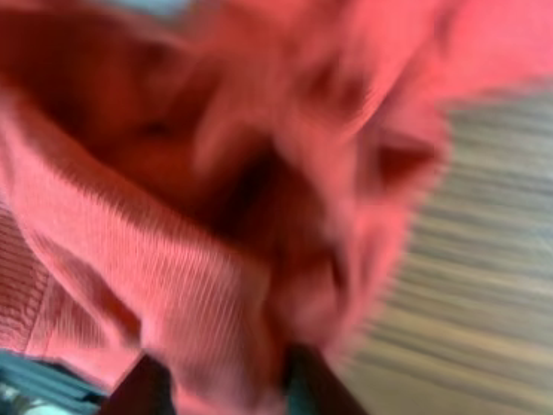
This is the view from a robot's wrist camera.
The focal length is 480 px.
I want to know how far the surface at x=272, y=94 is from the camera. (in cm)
Around 12.6 cm.
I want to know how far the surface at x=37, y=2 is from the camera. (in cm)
Around 13.8 cm.
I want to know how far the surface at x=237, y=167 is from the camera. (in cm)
Around 13.2 cm.
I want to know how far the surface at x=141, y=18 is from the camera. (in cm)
Around 13.1 cm.
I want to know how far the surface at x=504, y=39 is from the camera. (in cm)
Around 10.8 cm.
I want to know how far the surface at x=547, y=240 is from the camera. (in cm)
Around 14.8 cm.
